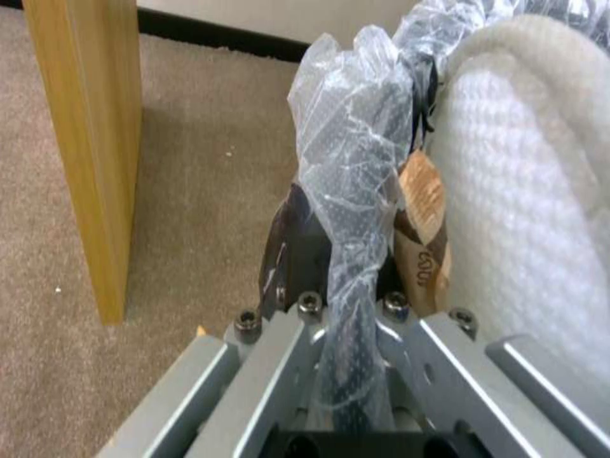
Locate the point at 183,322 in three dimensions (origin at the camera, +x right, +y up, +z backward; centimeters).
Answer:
(-17.2, -9.5, -43.6)

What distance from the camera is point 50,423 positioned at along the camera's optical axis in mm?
336

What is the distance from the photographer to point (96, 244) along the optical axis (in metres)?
0.33

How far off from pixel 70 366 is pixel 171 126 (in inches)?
15.83

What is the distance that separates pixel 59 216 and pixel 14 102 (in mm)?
255

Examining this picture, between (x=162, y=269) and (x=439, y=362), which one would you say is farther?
(x=162, y=269)

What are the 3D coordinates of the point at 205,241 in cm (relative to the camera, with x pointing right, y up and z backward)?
(-16.7, -1.1, -52.0)

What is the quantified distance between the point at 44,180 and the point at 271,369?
1.985 ft

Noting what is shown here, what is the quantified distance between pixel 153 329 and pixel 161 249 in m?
0.11

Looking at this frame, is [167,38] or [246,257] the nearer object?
[246,257]

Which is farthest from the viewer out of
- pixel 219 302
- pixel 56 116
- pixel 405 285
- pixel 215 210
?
pixel 215 210

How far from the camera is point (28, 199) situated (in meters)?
0.48

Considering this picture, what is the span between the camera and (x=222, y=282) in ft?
1.61

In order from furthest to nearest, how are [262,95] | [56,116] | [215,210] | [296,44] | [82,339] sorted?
[296,44]
[262,95]
[215,210]
[82,339]
[56,116]

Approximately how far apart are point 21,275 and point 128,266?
0.424ft

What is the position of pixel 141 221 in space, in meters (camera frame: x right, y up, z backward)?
(-0.268, 0.013, -0.505)

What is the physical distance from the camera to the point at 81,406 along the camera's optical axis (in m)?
0.35

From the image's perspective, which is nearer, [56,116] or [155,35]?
[56,116]

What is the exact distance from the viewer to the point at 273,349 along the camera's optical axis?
0.08 metres

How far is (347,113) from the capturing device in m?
0.11

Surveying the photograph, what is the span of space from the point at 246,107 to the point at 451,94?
0.70m

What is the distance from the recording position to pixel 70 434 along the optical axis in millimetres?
336

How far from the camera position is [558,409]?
0.07 meters
